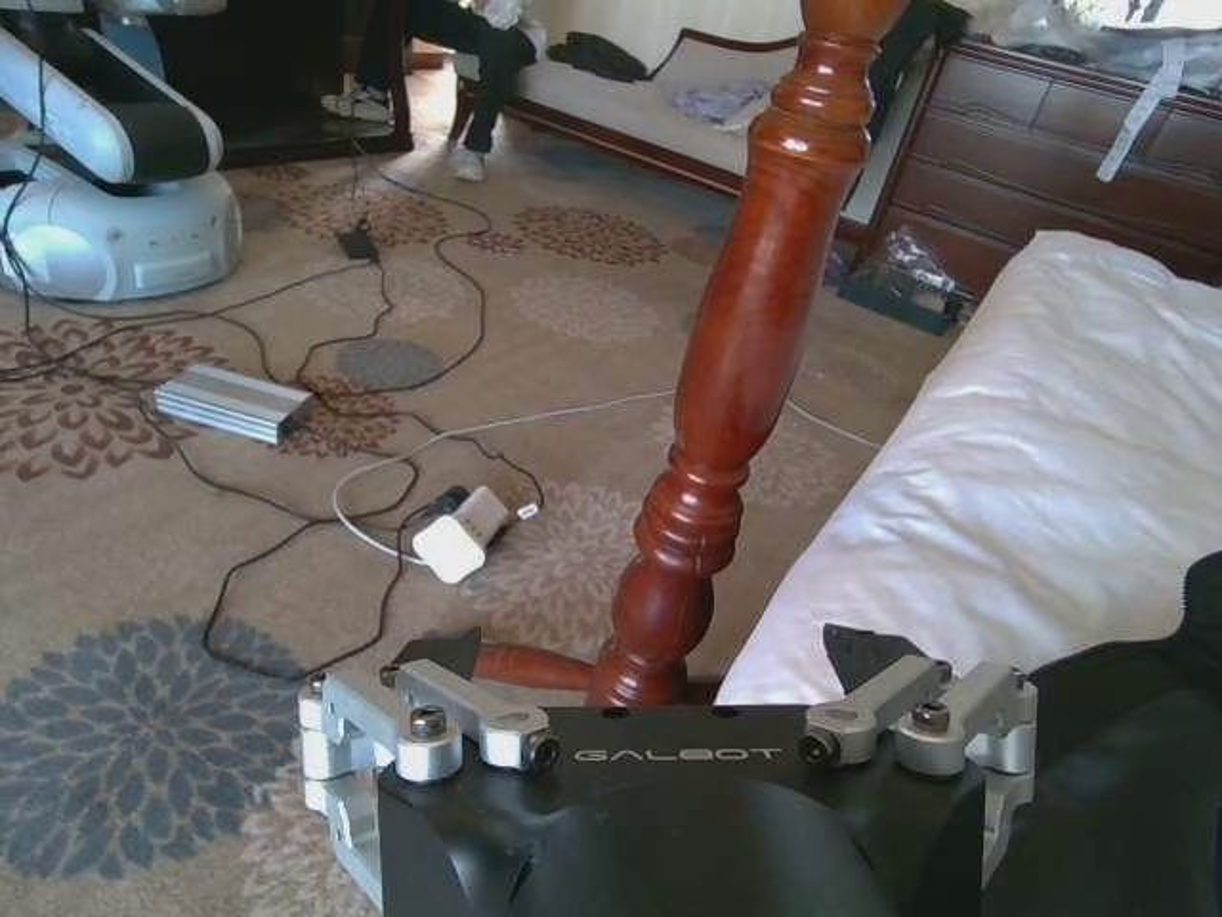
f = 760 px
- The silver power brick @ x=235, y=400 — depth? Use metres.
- 1.458 m
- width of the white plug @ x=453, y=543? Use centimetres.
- 9.9 cm
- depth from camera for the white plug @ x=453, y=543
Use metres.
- 1.217 m
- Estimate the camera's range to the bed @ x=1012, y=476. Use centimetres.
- 61.2 cm
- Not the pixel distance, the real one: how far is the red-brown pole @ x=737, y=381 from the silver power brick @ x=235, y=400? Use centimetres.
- 117.8 cm
